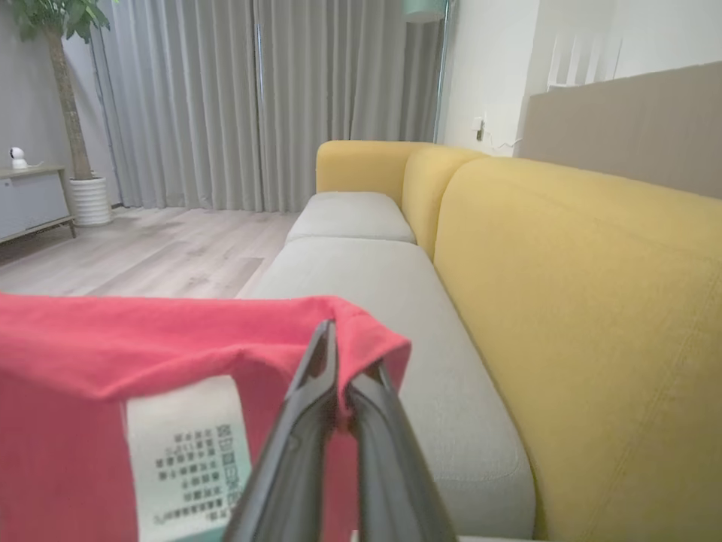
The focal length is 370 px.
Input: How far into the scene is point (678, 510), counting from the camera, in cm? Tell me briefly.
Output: 39.6 cm or so.
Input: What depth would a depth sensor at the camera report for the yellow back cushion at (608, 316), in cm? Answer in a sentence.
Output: The camera is 43.9 cm from the yellow back cushion at (608, 316).
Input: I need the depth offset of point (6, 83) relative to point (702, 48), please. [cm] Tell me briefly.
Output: About 129.4 cm further away.
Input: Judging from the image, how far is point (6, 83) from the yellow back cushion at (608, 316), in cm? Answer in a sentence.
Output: That's roughly 345.7 cm.
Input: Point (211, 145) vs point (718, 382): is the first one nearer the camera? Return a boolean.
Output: false
